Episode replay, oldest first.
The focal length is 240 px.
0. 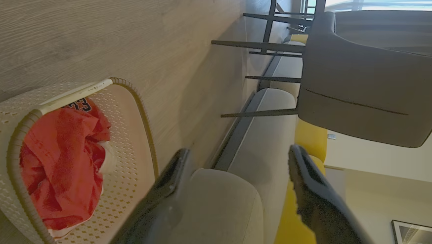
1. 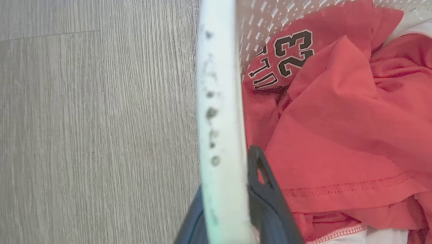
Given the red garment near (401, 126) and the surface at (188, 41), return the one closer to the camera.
The red garment near (401, 126)
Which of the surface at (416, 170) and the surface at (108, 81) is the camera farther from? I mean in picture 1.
The surface at (108, 81)
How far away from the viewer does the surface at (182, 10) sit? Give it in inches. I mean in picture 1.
11 in
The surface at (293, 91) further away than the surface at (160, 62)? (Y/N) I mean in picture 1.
N
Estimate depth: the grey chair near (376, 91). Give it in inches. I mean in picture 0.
34 in
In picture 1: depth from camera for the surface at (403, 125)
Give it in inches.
5 in
